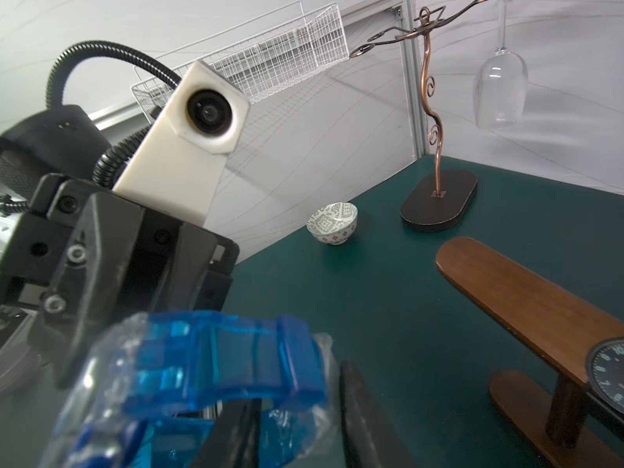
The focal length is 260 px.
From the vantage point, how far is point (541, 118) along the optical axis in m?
0.529

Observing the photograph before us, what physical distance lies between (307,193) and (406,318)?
1.362ft

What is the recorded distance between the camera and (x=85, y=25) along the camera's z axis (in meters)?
0.432

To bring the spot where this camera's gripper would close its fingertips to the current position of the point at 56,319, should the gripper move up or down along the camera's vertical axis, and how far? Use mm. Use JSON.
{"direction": "up", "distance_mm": 20}

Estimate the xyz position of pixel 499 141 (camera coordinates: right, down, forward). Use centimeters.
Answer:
(42.4, -19.7, 62.0)

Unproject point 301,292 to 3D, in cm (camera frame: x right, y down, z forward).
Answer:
(-2.2, 10.8, 52.9)

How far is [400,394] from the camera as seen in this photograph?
1.101 ft

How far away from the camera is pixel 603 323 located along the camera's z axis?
0.181 metres

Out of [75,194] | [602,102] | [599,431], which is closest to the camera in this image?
[75,194]

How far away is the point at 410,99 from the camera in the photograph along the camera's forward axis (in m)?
0.740

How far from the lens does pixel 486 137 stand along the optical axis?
0.643 m

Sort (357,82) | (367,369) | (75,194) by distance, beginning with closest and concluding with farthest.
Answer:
(75,194)
(367,369)
(357,82)

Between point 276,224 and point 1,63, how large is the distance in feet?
1.925

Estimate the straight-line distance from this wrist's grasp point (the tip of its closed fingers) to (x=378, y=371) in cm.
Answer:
31.1

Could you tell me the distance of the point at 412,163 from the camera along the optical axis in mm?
815

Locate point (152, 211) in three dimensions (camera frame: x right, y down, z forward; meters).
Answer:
(-0.072, -0.009, 0.113)

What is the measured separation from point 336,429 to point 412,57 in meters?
0.796

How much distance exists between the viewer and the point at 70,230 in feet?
0.353

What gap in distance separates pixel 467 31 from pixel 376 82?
20.1 cm

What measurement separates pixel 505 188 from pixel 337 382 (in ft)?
2.161

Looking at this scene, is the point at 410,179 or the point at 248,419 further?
the point at 410,179

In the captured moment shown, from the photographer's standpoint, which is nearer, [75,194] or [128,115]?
[75,194]

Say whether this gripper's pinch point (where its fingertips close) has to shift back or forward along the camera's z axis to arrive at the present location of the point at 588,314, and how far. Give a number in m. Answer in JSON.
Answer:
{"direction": "forward", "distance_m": 0.091}

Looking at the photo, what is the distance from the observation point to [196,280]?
4.62 inches

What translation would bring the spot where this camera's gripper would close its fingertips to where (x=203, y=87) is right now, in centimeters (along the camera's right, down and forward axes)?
(-4.6, -11.3, 2.3)

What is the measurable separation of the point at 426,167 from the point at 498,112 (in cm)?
34.1

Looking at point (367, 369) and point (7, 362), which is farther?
point (7, 362)
